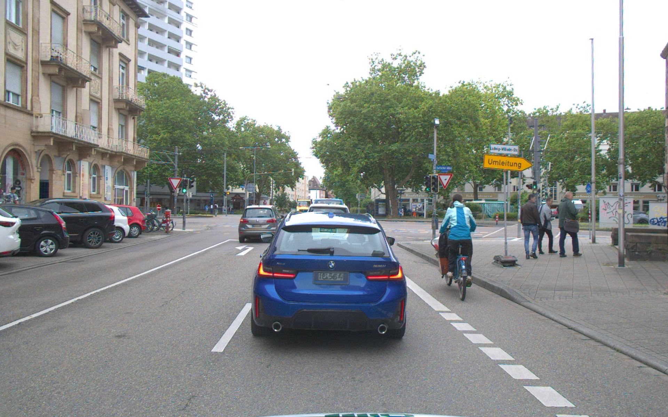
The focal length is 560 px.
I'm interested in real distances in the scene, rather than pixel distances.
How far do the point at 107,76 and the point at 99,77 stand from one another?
1.52 metres

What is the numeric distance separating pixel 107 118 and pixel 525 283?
33.6 meters

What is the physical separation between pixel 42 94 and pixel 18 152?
3.66 meters

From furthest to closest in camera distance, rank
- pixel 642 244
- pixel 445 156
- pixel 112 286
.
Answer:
1. pixel 445 156
2. pixel 642 244
3. pixel 112 286

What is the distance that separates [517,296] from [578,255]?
7373 mm

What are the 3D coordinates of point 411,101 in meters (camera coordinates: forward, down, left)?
(71.20, -12.45, -9.11)

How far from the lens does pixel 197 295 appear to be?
31.8ft

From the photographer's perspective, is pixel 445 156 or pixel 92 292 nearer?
pixel 92 292

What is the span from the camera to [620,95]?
13.3 meters

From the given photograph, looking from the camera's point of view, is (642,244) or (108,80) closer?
(642,244)

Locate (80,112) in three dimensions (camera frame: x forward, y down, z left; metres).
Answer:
(33.08, -5.20, 15.27)

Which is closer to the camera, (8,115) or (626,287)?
(626,287)

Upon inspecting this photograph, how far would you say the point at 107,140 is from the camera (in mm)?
36252

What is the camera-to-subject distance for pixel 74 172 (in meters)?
32.7

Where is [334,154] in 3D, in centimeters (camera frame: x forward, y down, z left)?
(7231, -622, 70)

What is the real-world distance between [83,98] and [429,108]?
142 feet

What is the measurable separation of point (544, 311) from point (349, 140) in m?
61.3

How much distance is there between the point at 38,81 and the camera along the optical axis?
28.2 m

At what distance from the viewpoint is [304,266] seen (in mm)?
5721

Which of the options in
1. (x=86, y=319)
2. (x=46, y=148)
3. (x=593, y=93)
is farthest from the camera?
(x=46, y=148)

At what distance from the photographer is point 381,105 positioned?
70.2m

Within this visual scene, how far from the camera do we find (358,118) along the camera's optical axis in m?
69.2

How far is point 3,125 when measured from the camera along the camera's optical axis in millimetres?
24995
